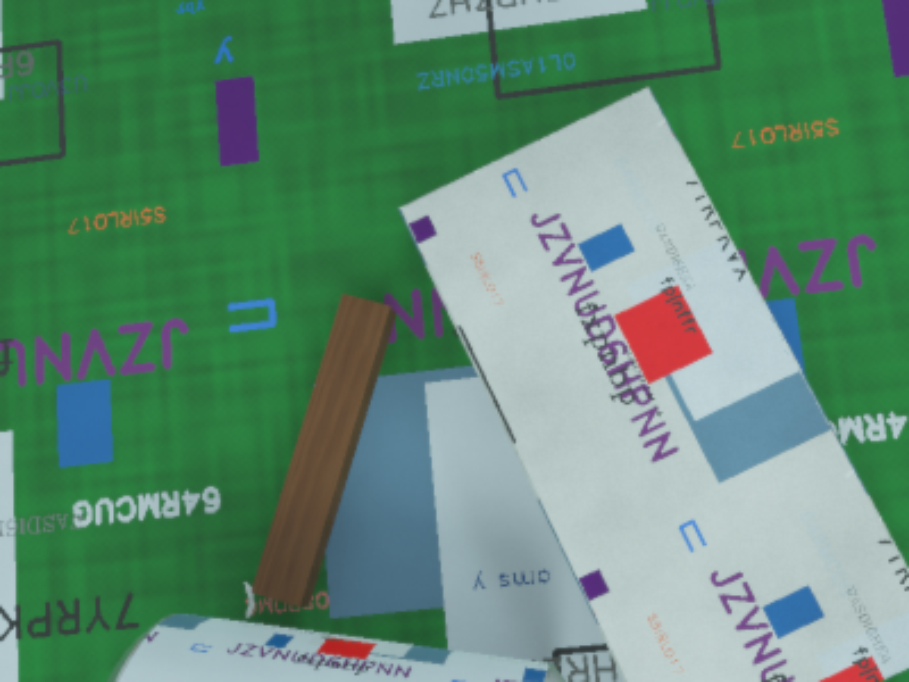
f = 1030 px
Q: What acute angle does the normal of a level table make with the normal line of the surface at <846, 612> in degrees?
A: 0
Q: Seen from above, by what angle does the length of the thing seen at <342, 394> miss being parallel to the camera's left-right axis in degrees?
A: 74
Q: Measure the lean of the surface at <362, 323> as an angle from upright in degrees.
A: 90
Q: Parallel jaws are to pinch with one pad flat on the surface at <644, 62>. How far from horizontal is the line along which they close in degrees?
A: 90
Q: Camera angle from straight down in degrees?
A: 15
